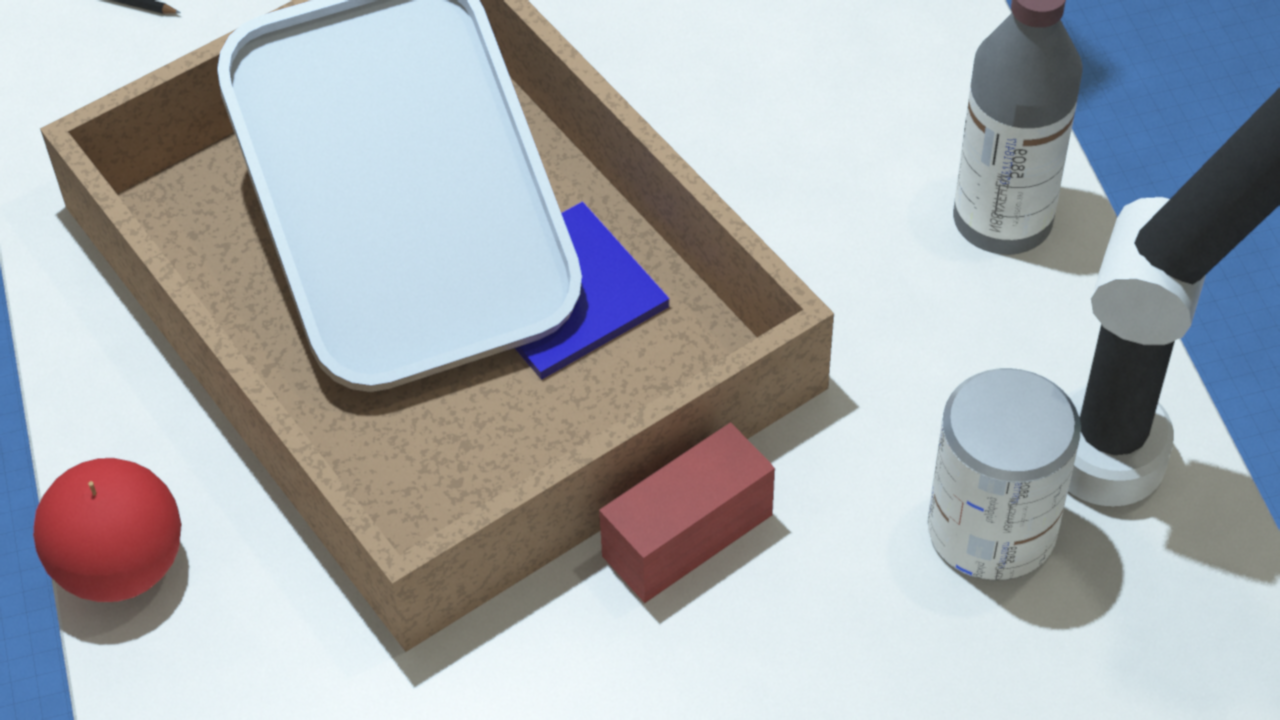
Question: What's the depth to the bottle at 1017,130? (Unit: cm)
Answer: about 141 centimetres

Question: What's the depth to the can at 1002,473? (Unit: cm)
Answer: about 128 centimetres

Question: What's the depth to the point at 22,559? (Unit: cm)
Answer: about 223 centimetres

